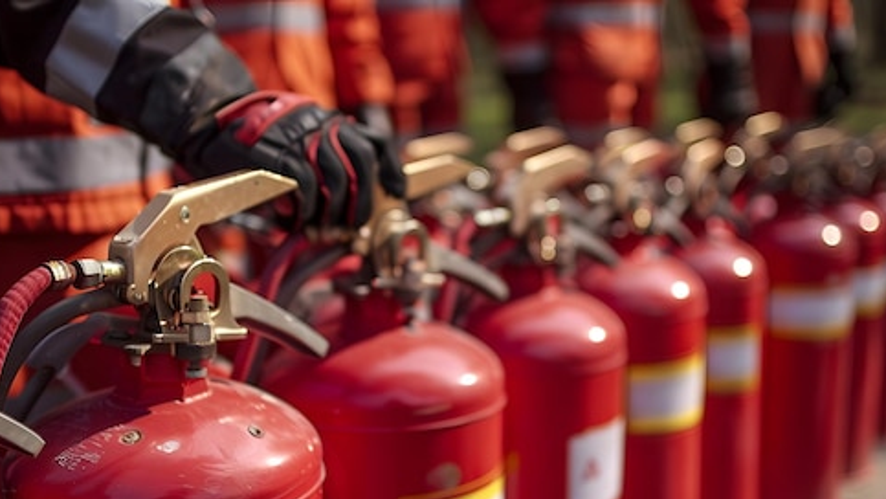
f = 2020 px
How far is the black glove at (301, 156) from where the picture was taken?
approximately 153 centimetres

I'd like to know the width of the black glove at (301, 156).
approximately 10 centimetres

